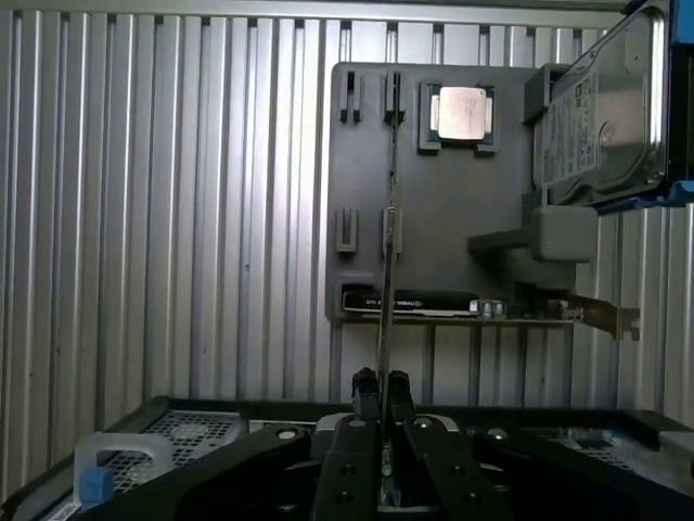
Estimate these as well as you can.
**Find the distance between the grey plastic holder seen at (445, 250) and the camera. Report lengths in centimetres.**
The distance from the camera to the grey plastic holder seen at (445, 250) is 34.9cm.

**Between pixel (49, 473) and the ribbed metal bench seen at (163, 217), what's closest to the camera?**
Of the two, pixel (49, 473) and the ribbed metal bench seen at (163, 217), the one nearest the camera is pixel (49, 473).

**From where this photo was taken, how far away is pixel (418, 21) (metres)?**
Pixel (418, 21) appears at a camera distance of 0.360m.

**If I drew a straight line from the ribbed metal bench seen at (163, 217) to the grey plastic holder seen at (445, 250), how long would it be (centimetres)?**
The distance from the ribbed metal bench seen at (163, 217) to the grey plastic holder seen at (445, 250) is 23.7cm.

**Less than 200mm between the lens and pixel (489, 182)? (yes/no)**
No.

